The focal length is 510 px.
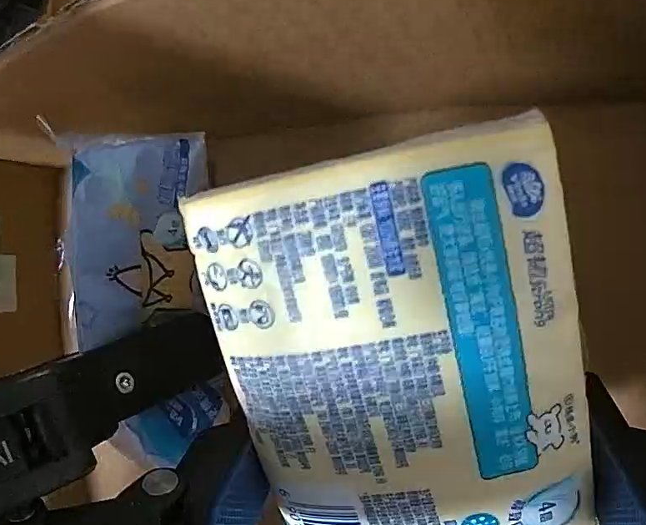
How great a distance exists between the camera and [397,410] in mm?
82

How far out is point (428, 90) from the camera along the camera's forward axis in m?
0.148

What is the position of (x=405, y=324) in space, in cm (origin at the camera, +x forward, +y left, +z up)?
(7.9, -1.3, -1.0)

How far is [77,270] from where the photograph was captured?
0.118 metres

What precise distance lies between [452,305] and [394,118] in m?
0.112

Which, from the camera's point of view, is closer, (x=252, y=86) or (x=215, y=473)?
(x=215, y=473)

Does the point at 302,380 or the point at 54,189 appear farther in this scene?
the point at 54,189

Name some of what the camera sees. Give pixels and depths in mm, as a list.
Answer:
- yellow pack [404,357]: 80 mm

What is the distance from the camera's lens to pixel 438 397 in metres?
0.080

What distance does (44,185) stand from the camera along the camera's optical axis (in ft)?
0.837

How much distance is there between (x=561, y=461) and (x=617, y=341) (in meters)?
0.084

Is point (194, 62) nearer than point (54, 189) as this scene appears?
Yes

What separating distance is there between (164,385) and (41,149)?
16.3cm

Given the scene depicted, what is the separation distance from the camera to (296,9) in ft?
0.339

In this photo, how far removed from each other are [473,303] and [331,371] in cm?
2.6

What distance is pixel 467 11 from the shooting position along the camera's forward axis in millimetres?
99

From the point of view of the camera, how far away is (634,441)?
0.075 m

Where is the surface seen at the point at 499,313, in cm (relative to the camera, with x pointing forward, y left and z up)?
(7.5, -2.7, -0.8)
